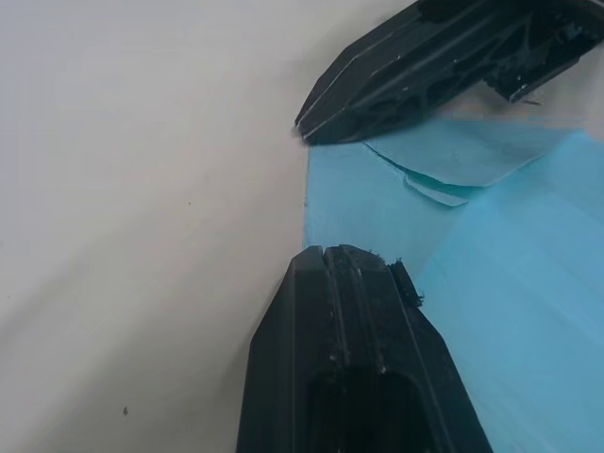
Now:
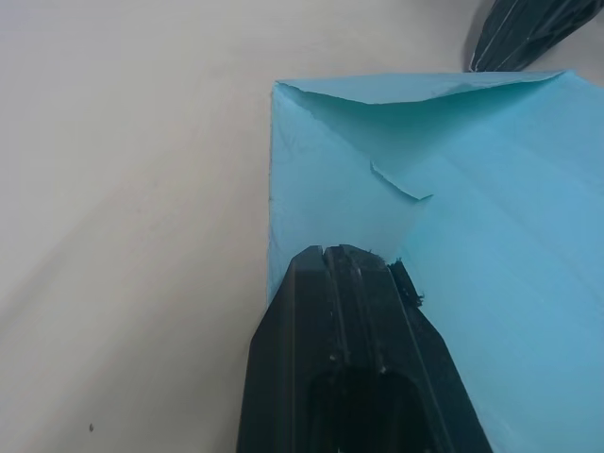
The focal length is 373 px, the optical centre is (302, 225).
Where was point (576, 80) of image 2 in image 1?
out of view
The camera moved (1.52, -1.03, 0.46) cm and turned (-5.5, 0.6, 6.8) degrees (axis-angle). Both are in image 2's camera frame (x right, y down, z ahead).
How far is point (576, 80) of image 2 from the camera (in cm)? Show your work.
Same point in image 1: out of view, so can't triangulate
Depth by eye ≈ 13.3 cm
